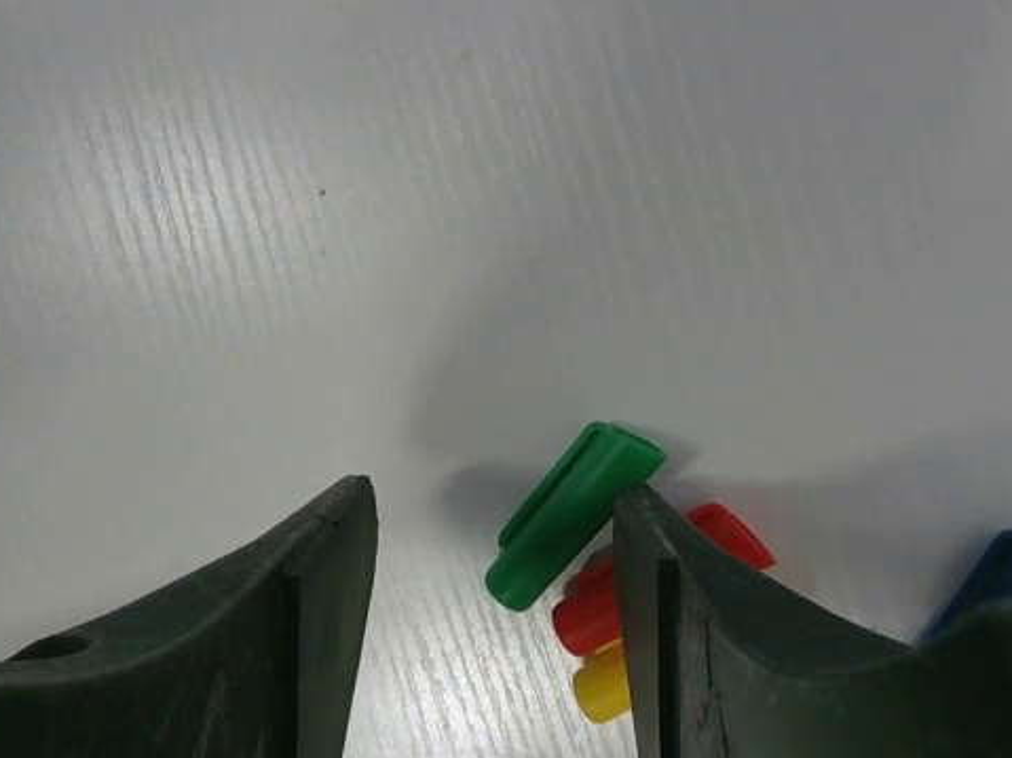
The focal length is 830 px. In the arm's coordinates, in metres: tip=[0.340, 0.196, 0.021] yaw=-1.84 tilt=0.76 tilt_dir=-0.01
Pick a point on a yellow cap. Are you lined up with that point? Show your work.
Yellow cap: at (603, 678)
Spot straight below the gripper: (527, 473)
Gap right in the image ≈ 0.016 m
Gap up in the image ≈ -0.037 m
Image right, in the arm's axes = (cos(yaw), sin(yaw)) = (cos(-1.84), sin(-1.84)) = (-0.266, -0.964)
Image up, in the arm's axes = (-sin(yaw), cos(yaw)) = (0.964, -0.266)
Move = gap right × image right + gap up × image up = 0.016 × (-0.266, -0.964) + (-0.037) × (0.964, -0.266) = (-0.040, -0.006) m
New position = tip + move = (0.340, 0.196) + (-0.040, -0.006) = (0.300, 0.190) m
Length of the move = √((-0.040)² + (-0.006)²) = 0.040 m
Lined up (within 0.02 m)? 0.040 ≥ 0.02, so no
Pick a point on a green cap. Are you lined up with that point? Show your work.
Green cap: at (607, 461)
Spot straight below the gripper: (527, 473)
Gap right in the image ≈ 0.016 m
Gap up in the image ≈ 0.005 m
Image right, in the arm's axes = (cos(yaw), sin(yaw)) = (cos(-1.84), sin(-1.84)) = (-0.266, -0.964)
Image up, in the arm's axes = (-sin(yaw), cos(yaw)) = (0.964, -0.266)
Move = gap right × image right + gap up × image up = 0.016 × (-0.266, -0.964) + 0.005 × (0.964, -0.266) = (0.001, -0.017) m
New position = tip + move = (0.340, 0.196) + (0.001, -0.017) = (0.341, 0.179) m
Length of the move = √(0.001² + (-0.017)²) = 0.017 m
Lined up (within 0.02 m)? 0.017 < 0.02, so yes
